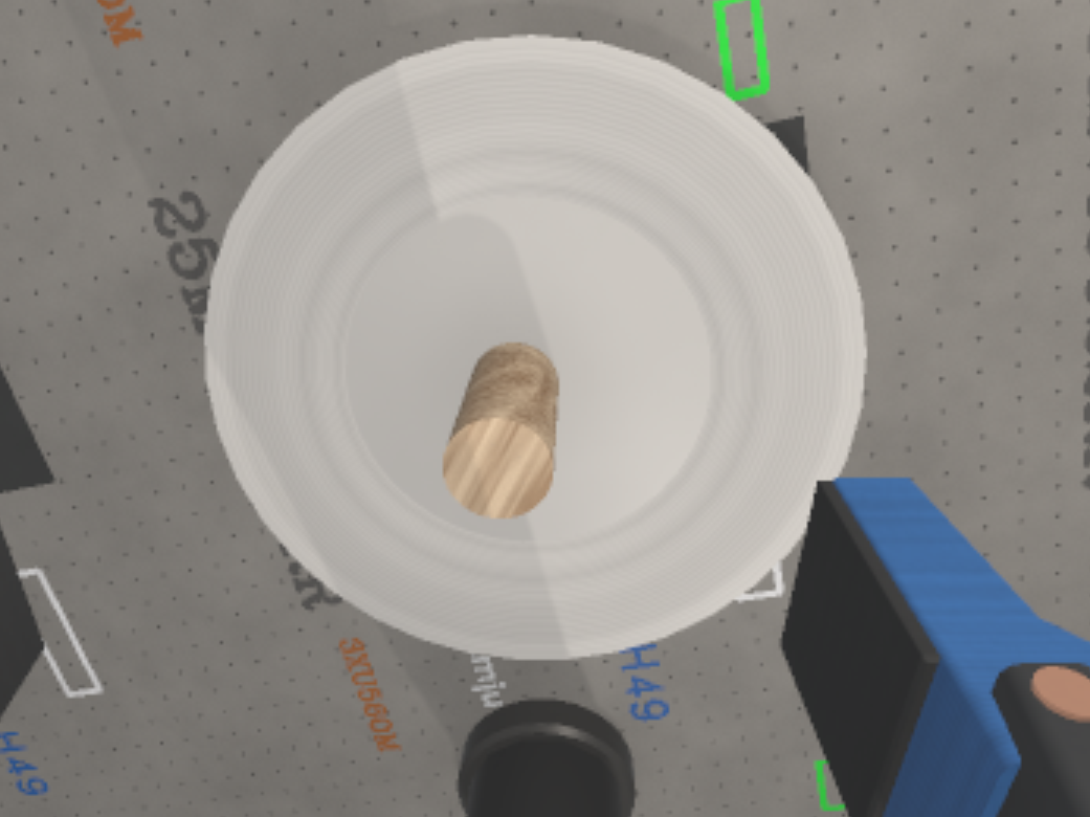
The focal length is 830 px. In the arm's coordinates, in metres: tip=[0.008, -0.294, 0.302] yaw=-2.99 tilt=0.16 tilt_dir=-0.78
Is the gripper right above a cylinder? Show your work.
Cylinder: pixel (504, 432)
Where the gripper would land: (529, 210)
Error right in the picture ~ -0.003 m
Error up in the picture ~ -0.059 m
Picture right, in the arm's axes = (cos(yaw), sin(yaw)) = (cos(-2.99), sin(-2.99)) = (-0.989, -0.151)
Picture up, in the arm's axes = (-sin(yaw), cos(yaw)) = (0.151, -0.989)
Move = error right * picture right + error up * picture up = -0.003 * (-0.989, -0.151) + (-0.059) * (0.151, -0.989) = (-0.006, 0.059) m
Target = tip + move = (0.008, -0.294) + (-0.006, 0.059) = (0.002, -0.235) m
Length of the move = sqrt((-0.006)**2 + 0.059**2) = 0.059 m
Lined up (within 0.02 m)? 0.059 >= 0.02, so no
